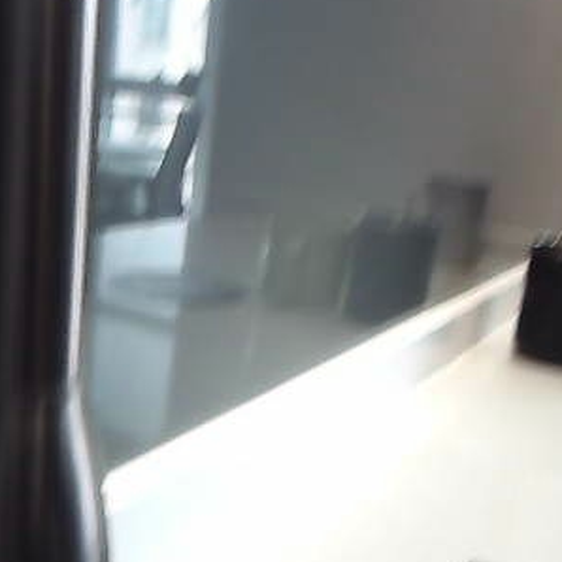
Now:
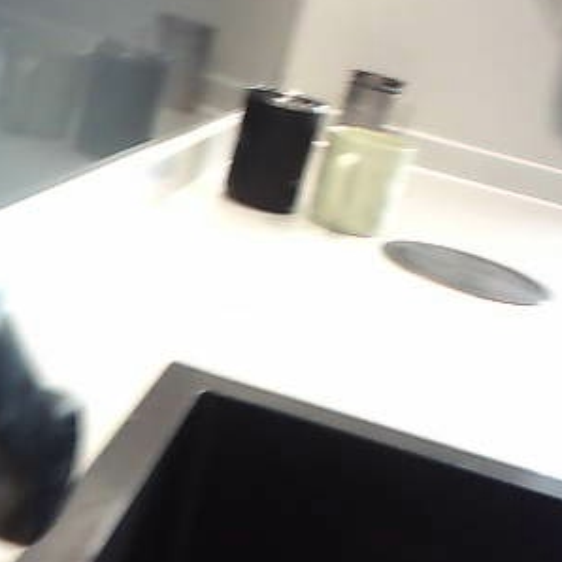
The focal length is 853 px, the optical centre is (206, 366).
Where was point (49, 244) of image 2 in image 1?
[315, 427]
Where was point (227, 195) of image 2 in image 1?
[519, 352]
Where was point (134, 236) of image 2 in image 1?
[412, 409]
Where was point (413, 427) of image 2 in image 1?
out of view
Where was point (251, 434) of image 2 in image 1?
out of view
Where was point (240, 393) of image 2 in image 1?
out of view
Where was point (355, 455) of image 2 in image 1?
out of view
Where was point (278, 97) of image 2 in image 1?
out of view
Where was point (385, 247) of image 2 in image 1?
out of view
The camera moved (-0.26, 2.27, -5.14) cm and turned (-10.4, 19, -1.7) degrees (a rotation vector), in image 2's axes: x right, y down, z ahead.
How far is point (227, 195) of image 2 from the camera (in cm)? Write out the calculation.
Same point in image 1: (519, 352)
Lens distortion: small
Corrected for the turn = (519, 352) rotated by (10.4, -19, 1.7) degrees = (228, 204)
Parallax in y = 204 − 195 = 9 px, too small to triangulate
Estimated depth ≈ 90.5 cm
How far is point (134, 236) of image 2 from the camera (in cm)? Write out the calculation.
Same point in image 1: (412, 409)
Lens distortion: small
Corrected for the turn = (412, 409) rotated by (10.4, -19, 1.7) degrees = (126, 255)
Parallax in y = 255 − 236 = 19 px
Pixels from centre = 255 − 366 = -111 px
Depth = (focal length × move down − pixels from centre × move ahead) ÷ parallax = (853 × 2.27 − (-111) × (-5.14)) ÷ 19 = (1936.31 − 570.54) ÷ 19 = 1365.77 ÷ 19 = 71.9 cm
